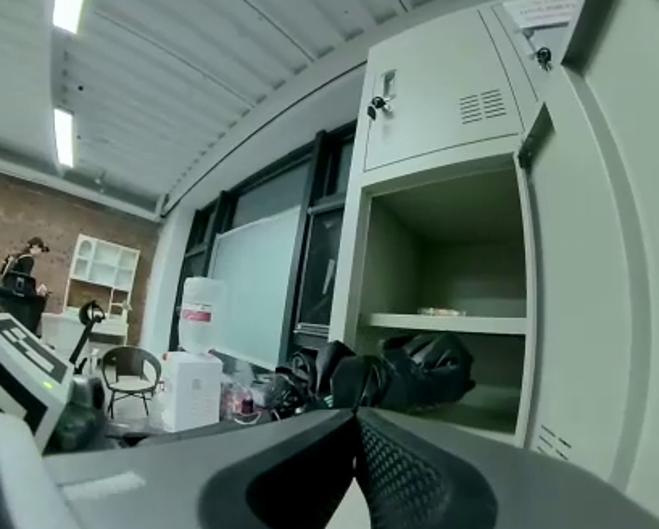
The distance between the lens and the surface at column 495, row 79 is 0.28 m.
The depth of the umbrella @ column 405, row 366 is 0.18 m.
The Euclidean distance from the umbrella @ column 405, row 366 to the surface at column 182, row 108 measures 2.71 m.
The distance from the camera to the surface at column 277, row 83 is 1.69 m.
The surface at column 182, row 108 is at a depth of 1.92 m.
